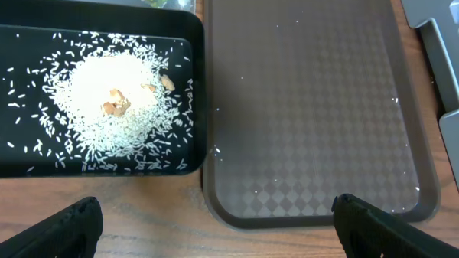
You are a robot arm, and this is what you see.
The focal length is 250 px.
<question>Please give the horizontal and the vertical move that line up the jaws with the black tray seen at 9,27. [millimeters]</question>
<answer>left 239 millimetres and up 43 millimetres</answer>
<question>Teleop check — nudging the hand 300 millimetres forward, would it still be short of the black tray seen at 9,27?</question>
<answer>no</answer>
